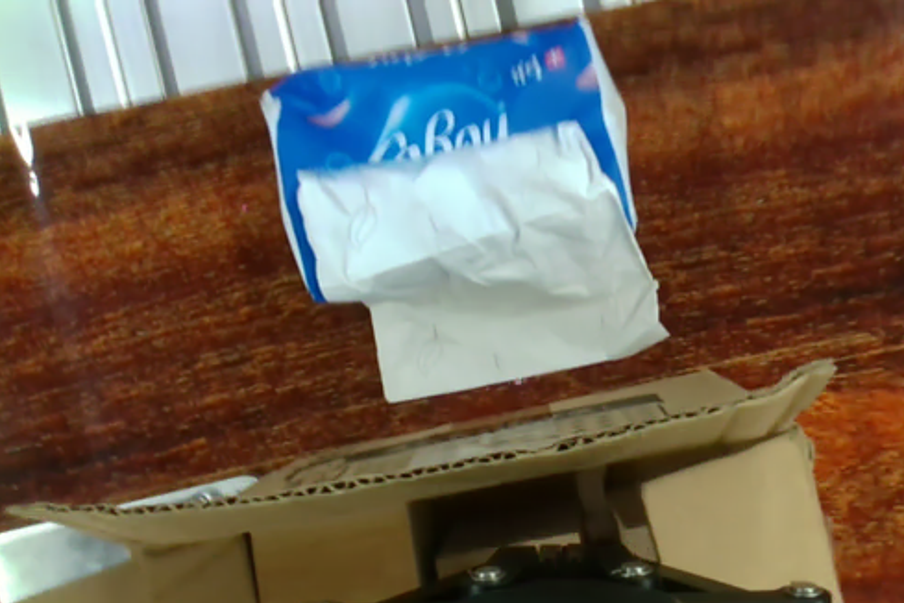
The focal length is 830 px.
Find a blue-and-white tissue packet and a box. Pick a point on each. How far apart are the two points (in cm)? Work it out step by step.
Blue-and-white tissue packet: pixel (452, 147), depth ≈ 34.0 cm
Box: pixel (664, 461), depth ≈ 25.4 cm
Offset across the image ≈ 13.9 cm
Depth offset = 34.0 − 25.4 = 8.6 cm
Straight-line distance = √(offset across the image² + depth offset²) = √(13.9² + 8.6²) = 16.3 cm
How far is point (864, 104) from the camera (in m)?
0.396
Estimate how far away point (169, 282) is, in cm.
39.1
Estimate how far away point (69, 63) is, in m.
0.388
